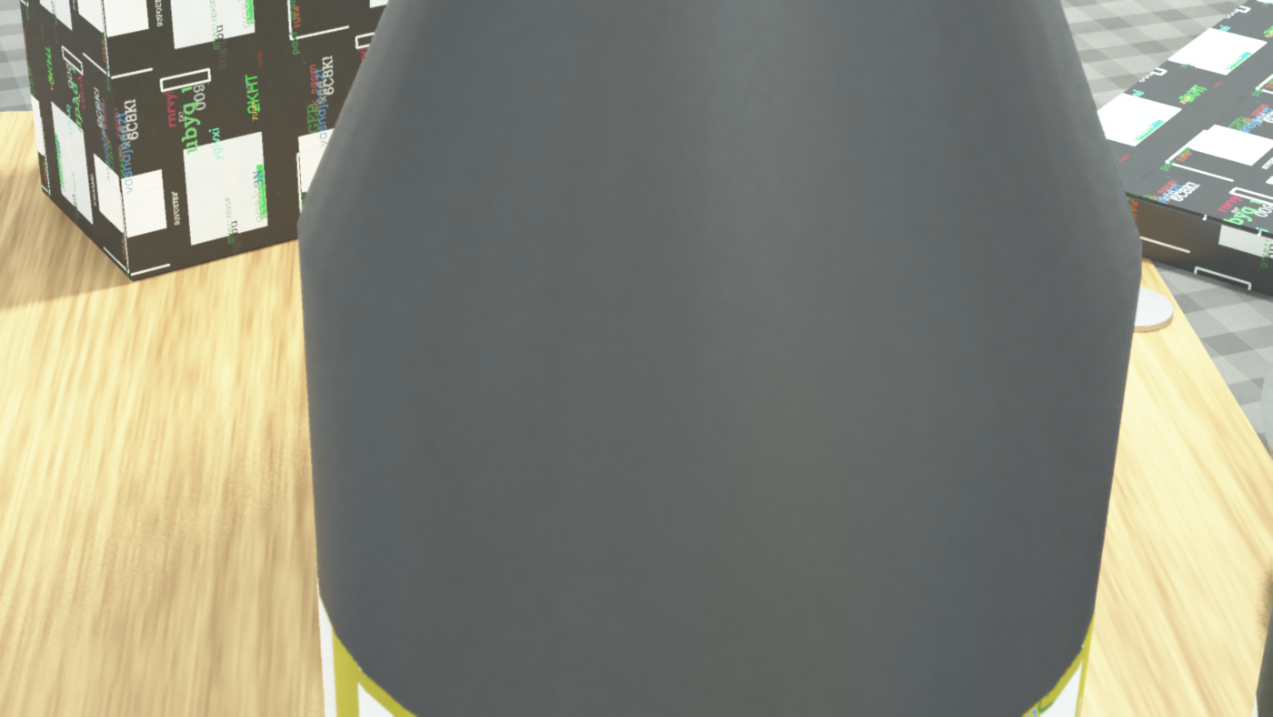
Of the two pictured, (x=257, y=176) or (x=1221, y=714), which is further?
(x=257, y=176)

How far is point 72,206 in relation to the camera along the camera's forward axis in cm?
61.8

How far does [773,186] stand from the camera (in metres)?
0.178

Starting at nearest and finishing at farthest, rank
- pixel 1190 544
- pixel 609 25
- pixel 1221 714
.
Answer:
pixel 609 25 < pixel 1221 714 < pixel 1190 544

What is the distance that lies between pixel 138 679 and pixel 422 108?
288 millimetres

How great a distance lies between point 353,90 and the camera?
8.05 inches

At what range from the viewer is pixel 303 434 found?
1.747 ft

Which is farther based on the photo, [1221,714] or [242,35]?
[242,35]

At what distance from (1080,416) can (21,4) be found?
46.8 centimetres

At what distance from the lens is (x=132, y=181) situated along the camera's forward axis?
1.907 feet

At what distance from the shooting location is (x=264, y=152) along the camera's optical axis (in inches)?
23.58

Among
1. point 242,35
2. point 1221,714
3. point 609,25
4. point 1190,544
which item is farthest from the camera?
point 242,35

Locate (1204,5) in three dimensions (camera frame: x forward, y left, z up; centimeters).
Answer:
(77.8, -18.8, 11.7)

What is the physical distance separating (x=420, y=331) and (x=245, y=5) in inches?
16.00

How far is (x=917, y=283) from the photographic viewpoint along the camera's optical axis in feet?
0.597

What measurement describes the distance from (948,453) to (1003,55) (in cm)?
3.2

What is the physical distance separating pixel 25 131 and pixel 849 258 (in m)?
0.532

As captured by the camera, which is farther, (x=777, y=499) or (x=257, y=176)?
(x=257, y=176)

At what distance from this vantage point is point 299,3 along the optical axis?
1.923ft

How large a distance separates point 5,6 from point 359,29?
0.683 feet

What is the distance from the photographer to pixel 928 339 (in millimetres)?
183

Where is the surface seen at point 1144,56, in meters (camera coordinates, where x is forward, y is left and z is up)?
(0.738, -0.160, 0.095)

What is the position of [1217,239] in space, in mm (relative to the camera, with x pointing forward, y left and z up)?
(602, -149, 30)
